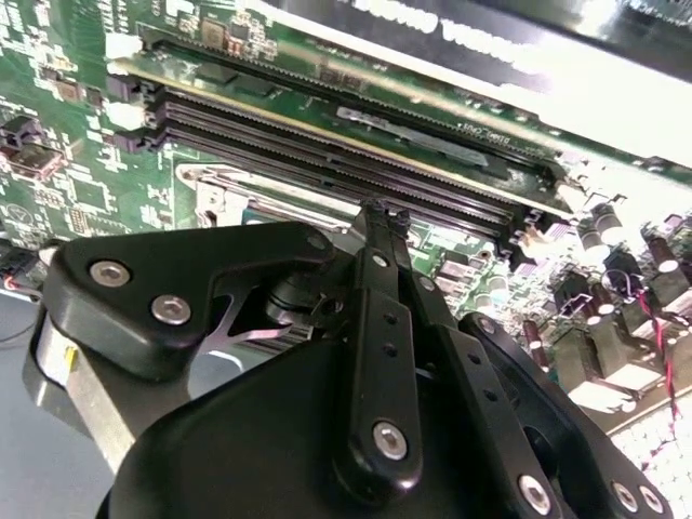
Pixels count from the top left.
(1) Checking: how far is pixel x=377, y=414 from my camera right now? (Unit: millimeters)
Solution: 65
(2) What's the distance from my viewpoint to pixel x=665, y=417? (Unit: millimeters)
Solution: 169
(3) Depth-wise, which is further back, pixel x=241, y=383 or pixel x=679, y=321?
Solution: pixel x=679, y=321
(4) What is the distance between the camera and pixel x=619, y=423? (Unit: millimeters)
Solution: 189
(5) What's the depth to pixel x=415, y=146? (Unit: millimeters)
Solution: 124
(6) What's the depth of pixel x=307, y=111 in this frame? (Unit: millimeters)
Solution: 121
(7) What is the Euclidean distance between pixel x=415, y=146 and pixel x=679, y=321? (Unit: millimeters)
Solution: 133
